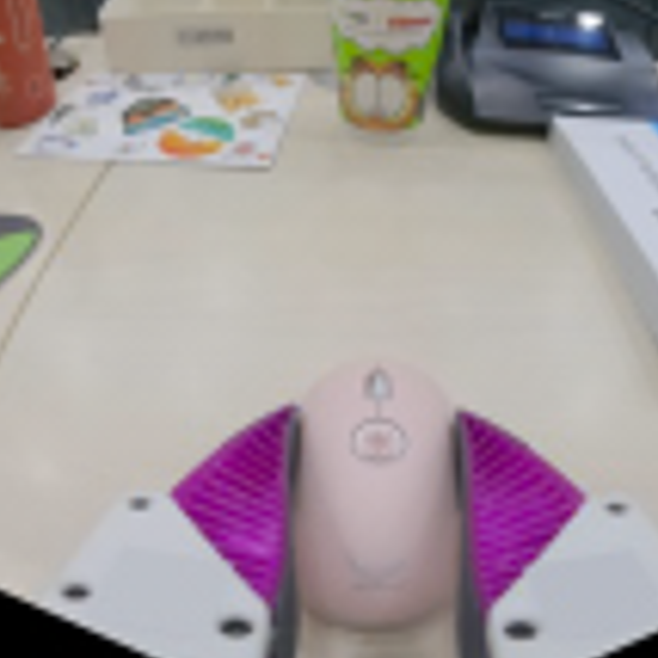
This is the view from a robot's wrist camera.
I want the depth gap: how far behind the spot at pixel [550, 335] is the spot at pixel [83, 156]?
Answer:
About 9.8 cm
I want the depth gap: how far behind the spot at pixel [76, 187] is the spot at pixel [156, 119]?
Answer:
About 5.1 cm
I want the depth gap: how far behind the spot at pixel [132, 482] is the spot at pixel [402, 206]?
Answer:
About 10.6 cm
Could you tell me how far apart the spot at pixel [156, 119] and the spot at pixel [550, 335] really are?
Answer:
About 31.0 cm
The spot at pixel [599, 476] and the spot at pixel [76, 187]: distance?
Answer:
About 33.4 cm
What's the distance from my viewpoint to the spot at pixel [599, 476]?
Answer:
About 19.3 cm
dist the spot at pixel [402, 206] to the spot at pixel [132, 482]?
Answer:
About 20.8 cm
